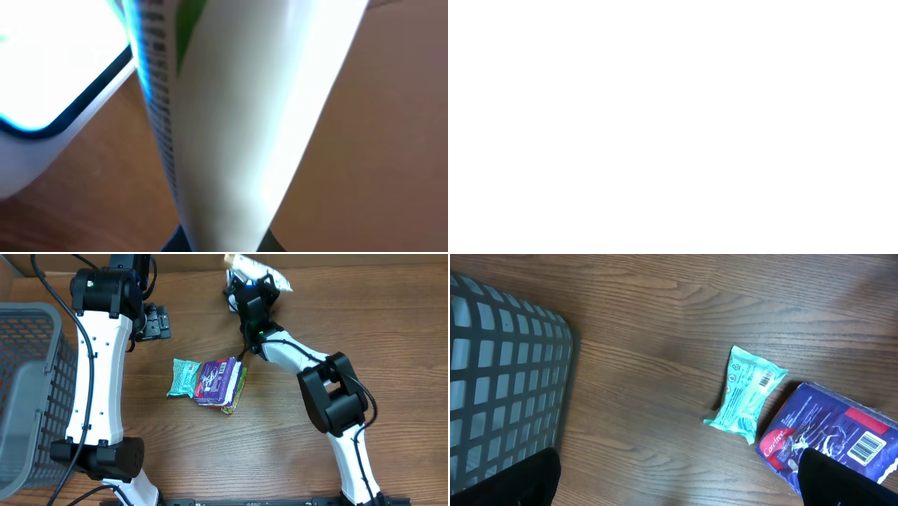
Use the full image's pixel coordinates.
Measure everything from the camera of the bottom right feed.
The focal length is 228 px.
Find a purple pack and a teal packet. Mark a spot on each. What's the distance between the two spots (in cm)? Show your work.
Purple pack: at (831, 439), depth: about 24.9 cm
Teal packet: at (745, 396), depth: about 33.0 cm
Gap across the image: about 8.3 cm
Depth gap = 33.0 - 24.9 = 8.1 cm
Distance = sqrt(gap across the image^2 + depth gap^2) = sqrt(8.3^2 + 8.1^2) = 11.6 cm
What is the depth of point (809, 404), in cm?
27.5
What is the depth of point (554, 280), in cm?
39.3
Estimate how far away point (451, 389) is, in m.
0.184
